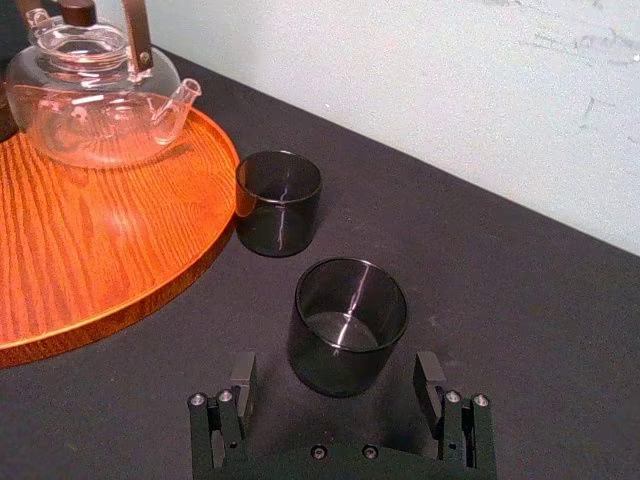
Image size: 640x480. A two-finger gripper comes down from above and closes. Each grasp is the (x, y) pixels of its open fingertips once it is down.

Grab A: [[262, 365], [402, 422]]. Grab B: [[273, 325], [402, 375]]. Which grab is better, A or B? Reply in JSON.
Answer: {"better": "B", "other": "slips"}

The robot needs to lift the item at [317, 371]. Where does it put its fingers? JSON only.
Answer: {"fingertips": [[276, 307], [413, 352]]}

